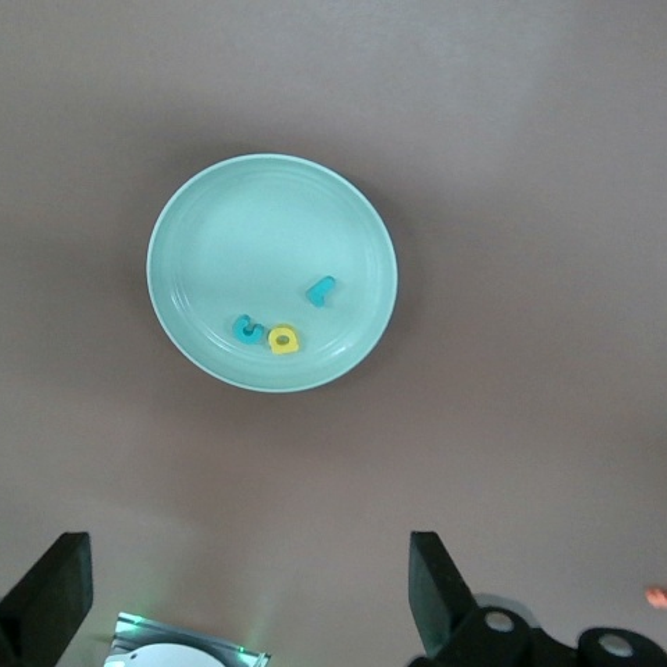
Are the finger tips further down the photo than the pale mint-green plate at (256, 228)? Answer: yes
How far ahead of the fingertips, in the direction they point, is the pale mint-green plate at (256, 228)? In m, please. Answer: around 0.274 m
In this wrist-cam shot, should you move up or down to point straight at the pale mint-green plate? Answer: up
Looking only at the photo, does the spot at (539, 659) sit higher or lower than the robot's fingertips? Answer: lower
